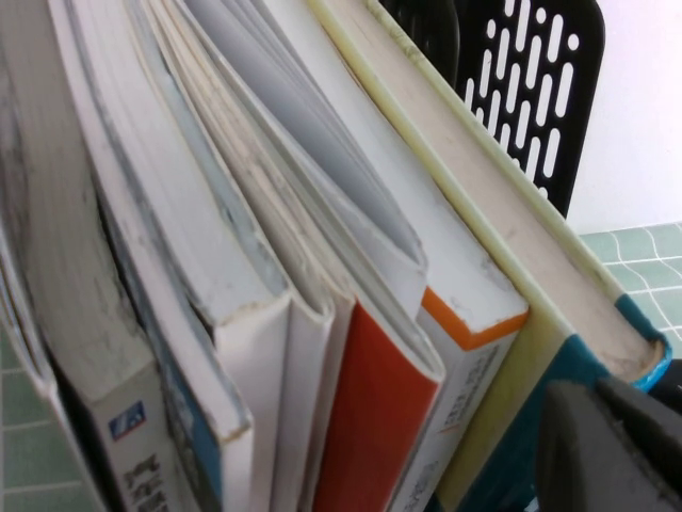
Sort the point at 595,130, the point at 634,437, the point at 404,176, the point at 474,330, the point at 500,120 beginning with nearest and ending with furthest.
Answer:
the point at 634,437 < the point at 474,330 < the point at 404,176 < the point at 500,120 < the point at 595,130

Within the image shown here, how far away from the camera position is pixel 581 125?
29.8 centimetres

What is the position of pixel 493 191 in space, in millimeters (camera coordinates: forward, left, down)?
(166, -38, -18)

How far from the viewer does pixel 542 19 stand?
0.309 m

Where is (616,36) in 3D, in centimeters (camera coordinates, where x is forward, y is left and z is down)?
(49.4, -20.6, -17.1)

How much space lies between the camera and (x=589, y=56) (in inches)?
11.21

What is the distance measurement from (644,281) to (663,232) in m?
0.103

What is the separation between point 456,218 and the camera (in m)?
0.159

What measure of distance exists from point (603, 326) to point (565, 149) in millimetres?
188

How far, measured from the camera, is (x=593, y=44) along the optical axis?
0.924 ft

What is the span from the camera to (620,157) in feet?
2.026

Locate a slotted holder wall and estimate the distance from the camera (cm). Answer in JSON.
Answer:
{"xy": [533, 75], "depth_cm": 32.2}

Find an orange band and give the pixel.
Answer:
(466,338)

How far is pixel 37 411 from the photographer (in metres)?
0.416

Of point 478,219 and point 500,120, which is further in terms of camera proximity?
point 500,120

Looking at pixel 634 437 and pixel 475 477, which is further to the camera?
pixel 475 477

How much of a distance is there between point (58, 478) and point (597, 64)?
36.6cm

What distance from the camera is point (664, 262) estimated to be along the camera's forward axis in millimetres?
704

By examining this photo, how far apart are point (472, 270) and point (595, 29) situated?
0.603ft
